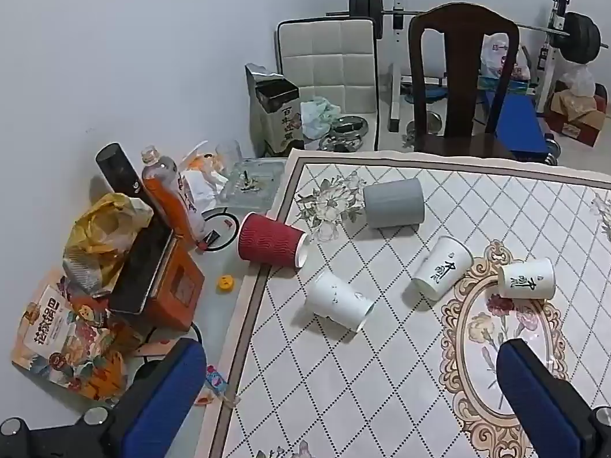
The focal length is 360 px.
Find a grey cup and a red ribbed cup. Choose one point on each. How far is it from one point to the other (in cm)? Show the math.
Grey cup: at (394, 204), depth ~ 61.4 cm
Red ribbed cup: at (270, 241), depth ~ 58.3 cm
Gap in the image plane ~ 22.0 cm
Depth gap = 61.4 - 58.3 = 3.1 cm
Total distance = sqrt(gap in the image plane**2 + depth gap**2) = sqrt(22.0**2 + 3.1**2) = 22.2 cm
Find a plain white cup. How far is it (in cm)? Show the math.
Location: (338, 300)
Edge pixels: (309, 283), (364, 322)
Apparent size = sqrt((364 - 309)**2 + (322 - 283)**2) = 67 px
Actual size ~ 9.9 cm
Depth = focal length * actual size / apparent size = 360 * 9.9 / 67 = 53.2 cm
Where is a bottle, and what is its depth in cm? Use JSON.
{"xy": [171, 192], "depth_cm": 56.8}
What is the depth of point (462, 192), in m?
0.71
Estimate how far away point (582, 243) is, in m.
0.61
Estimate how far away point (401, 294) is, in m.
0.58
